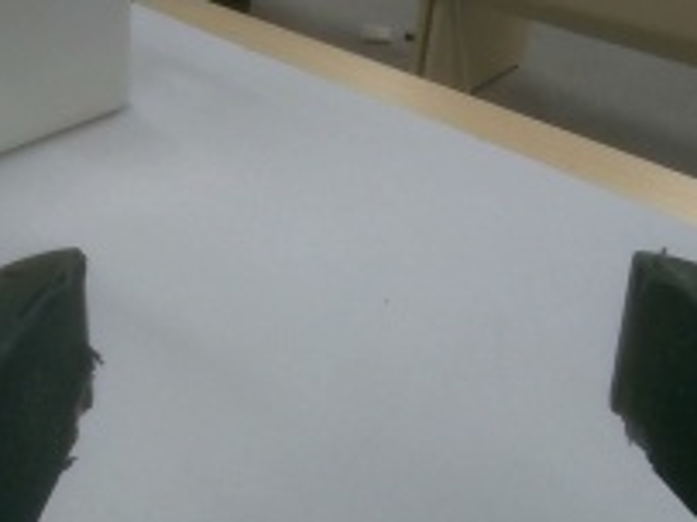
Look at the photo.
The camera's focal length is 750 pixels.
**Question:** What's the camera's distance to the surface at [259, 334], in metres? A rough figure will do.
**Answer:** 0.31 metres.

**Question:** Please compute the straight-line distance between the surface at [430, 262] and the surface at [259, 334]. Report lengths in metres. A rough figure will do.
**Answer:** 0.10 metres.

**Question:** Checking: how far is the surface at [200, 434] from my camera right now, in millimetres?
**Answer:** 262 millimetres.

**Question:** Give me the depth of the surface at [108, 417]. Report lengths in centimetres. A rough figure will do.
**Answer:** 26 centimetres.

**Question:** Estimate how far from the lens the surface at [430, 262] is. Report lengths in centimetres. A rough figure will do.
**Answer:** 36 centimetres.

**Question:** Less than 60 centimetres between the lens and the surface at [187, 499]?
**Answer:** Yes.

